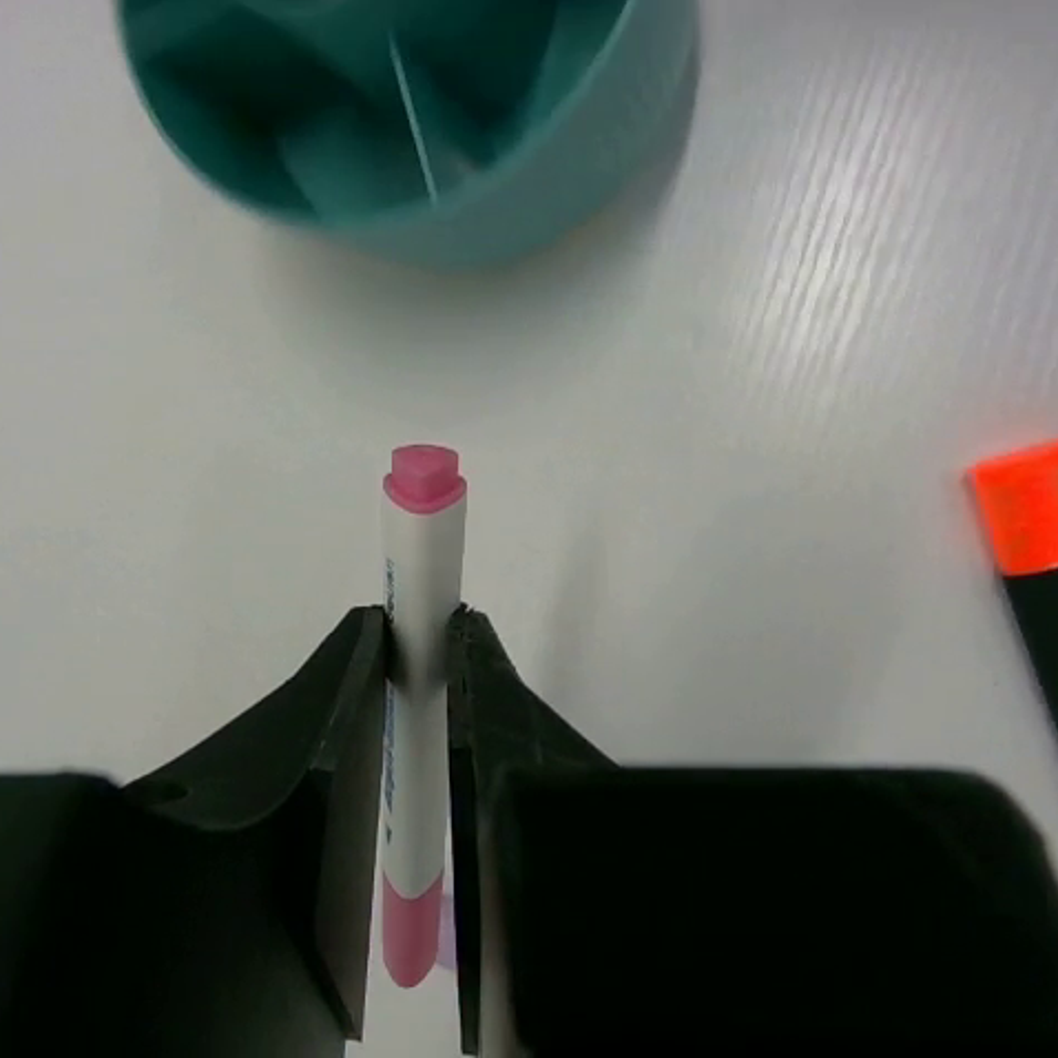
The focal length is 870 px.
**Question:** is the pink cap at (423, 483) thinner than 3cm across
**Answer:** Yes

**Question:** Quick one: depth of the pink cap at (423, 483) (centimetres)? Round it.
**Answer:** Approx. 13cm

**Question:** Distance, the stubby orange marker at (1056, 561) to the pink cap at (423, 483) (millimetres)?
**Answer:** Approx. 202mm

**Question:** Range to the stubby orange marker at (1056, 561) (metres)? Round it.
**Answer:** Approx. 0.24m

